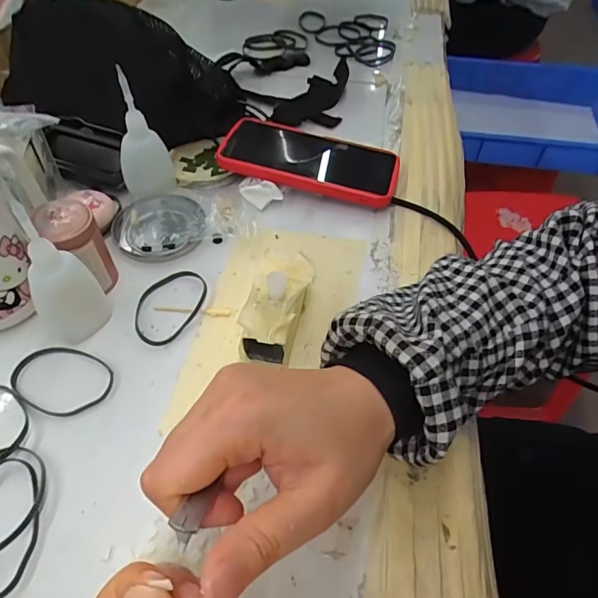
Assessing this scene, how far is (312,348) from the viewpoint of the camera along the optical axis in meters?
0.333

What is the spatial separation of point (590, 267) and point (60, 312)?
13.70 inches

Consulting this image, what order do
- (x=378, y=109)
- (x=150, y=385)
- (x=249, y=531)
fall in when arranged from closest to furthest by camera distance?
(x=249, y=531) → (x=150, y=385) → (x=378, y=109)

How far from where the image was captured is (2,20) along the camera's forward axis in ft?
1.646

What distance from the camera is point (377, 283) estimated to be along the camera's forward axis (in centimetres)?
37.5

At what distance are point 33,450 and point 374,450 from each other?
21.4 cm

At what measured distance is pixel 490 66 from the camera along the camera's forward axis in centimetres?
121.9

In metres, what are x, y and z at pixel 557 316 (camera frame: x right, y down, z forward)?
(0.159, 0.011, 0.284)

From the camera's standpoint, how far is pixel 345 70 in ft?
1.910

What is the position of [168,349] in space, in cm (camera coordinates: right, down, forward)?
(-9.4, 3.7, 33.0)

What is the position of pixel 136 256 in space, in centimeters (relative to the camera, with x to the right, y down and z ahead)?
(-13.7, -3.6, 38.6)

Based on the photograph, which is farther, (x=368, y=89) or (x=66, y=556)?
(x=368, y=89)

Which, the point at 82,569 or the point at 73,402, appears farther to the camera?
the point at 73,402

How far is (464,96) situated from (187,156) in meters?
1.038

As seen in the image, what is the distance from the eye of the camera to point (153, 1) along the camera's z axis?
793 millimetres

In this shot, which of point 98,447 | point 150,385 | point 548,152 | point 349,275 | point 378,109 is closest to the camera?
point 98,447

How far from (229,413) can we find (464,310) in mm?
160

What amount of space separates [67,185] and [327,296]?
0.278 metres

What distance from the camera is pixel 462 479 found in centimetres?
27.0

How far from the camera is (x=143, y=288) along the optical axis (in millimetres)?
367

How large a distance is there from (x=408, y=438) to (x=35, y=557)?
8.33 inches

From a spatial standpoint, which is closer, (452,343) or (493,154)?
(452,343)

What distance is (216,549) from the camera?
155 mm
